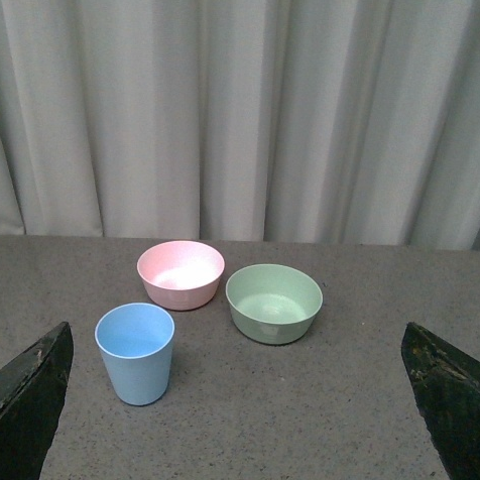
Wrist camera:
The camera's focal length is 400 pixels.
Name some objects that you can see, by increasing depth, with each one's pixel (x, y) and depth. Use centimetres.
1. blue cup: [135, 341], 43.6 cm
2. green bowl: [275, 305], 54.1 cm
3. pink bowl: [182, 275], 60.1 cm

